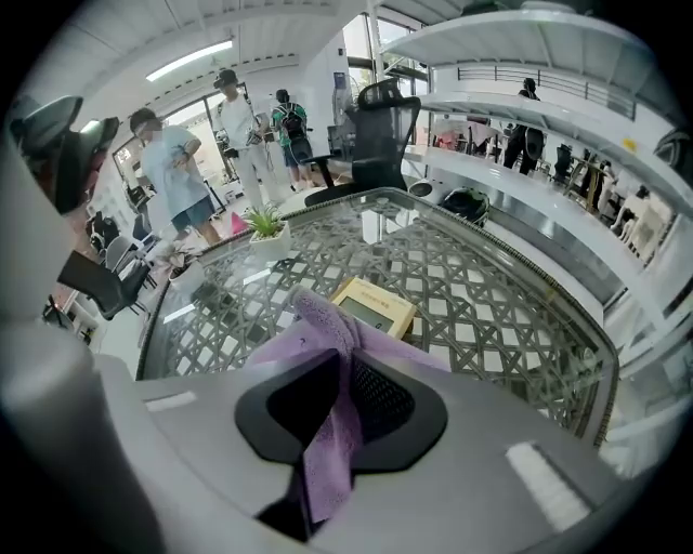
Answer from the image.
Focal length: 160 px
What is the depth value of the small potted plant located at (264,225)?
Roughly 22.3cm.
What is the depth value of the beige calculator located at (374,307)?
Roughly 15.6cm.
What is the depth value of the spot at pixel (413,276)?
Roughly 21.7cm.
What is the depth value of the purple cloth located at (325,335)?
Roughly 11.8cm.
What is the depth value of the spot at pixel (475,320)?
Roughly 15.6cm.
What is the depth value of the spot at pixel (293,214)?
Roughly 37.2cm.
